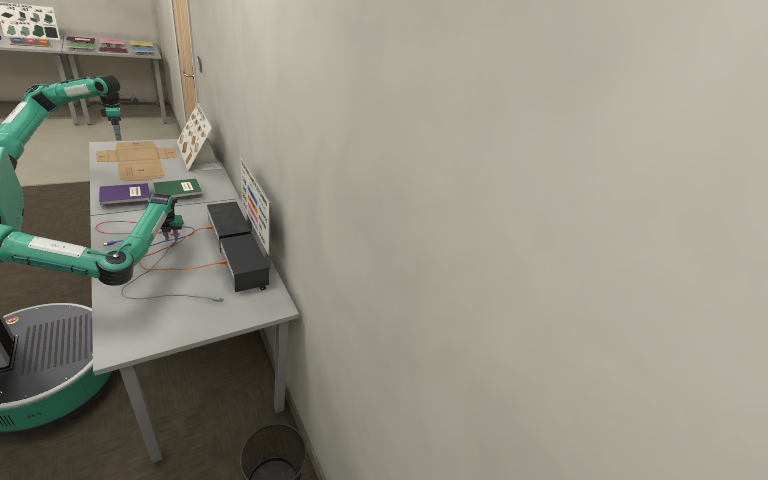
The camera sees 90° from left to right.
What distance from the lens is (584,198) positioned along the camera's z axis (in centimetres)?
47.9

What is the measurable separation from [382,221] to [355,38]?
0.414 meters

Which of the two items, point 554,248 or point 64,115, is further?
point 64,115

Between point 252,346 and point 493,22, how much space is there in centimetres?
217.6

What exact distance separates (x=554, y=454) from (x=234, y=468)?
64.76 inches

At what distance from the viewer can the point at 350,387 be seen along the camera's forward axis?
1.264 m

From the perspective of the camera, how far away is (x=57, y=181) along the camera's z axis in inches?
127.52

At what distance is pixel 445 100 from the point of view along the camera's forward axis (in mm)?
657

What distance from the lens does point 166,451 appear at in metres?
1.753

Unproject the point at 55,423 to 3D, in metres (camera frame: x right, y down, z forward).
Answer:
(-1.443, 0.806, 1.702)

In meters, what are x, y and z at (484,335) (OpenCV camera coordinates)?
(0.175, 0.167, 0.676)

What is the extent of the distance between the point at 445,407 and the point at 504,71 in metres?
0.651

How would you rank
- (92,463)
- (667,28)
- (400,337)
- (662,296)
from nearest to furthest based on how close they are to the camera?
(667,28), (662,296), (400,337), (92,463)

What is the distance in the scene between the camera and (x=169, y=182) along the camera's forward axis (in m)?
2.093

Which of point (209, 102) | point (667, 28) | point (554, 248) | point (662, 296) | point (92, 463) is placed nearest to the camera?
point (667, 28)

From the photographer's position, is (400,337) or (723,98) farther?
(400,337)

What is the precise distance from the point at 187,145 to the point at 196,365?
1.320m

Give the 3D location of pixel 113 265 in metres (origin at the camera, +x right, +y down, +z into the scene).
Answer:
(-0.874, 0.082, 1.252)

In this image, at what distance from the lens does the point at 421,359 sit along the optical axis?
0.864 meters

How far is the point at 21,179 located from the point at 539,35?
163.66 inches

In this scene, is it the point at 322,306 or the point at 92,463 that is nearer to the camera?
the point at 322,306

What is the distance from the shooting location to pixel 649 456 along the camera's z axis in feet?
1.526

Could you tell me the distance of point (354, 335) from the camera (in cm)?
116.2
